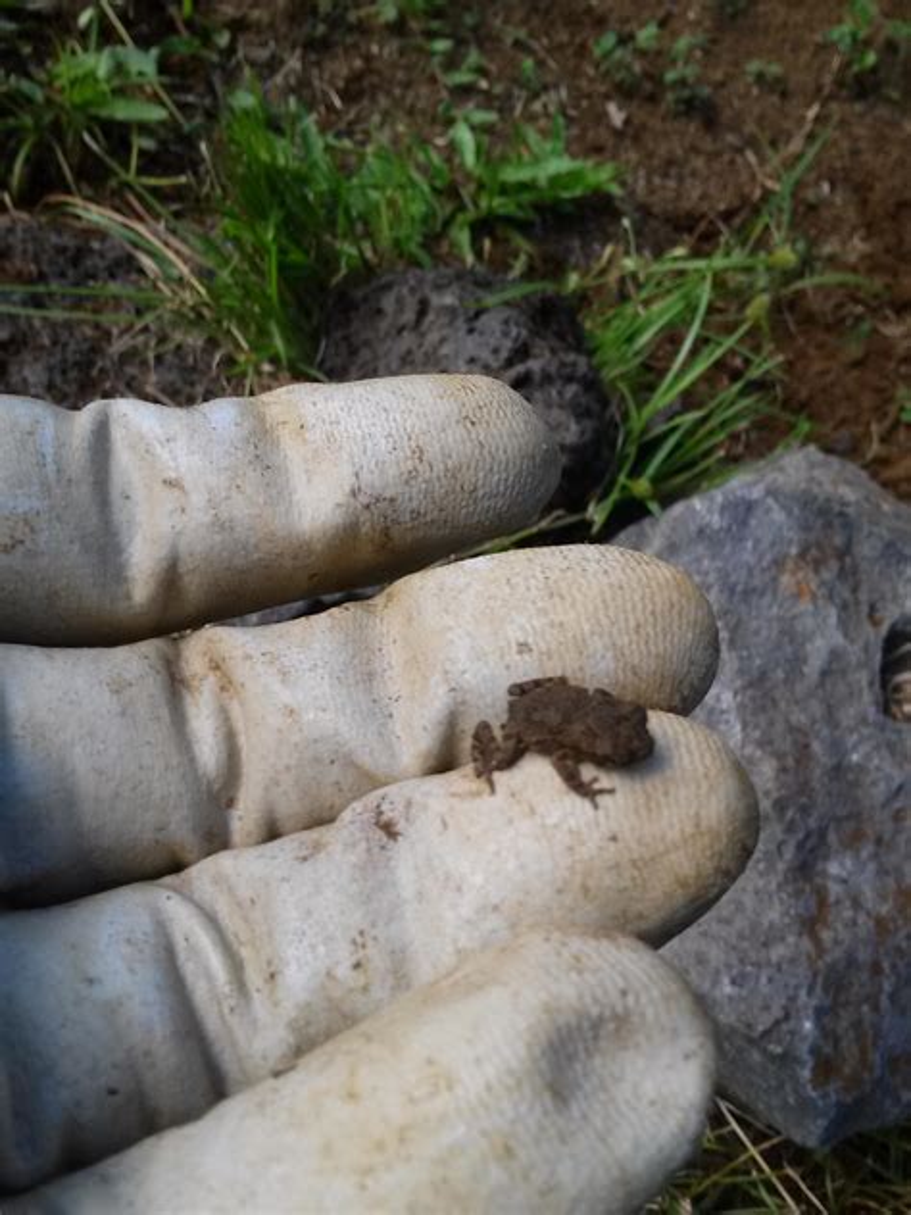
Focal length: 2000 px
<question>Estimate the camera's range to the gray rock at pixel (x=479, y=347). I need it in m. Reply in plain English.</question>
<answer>Maybe 0.419 m.</answer>
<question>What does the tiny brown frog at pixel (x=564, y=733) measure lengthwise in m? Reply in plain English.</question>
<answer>Roughly 0.023 m at its longest.</answer>
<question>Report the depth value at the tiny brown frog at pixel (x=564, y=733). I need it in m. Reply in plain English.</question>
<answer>Somewhere near 0.263 m.</answer>
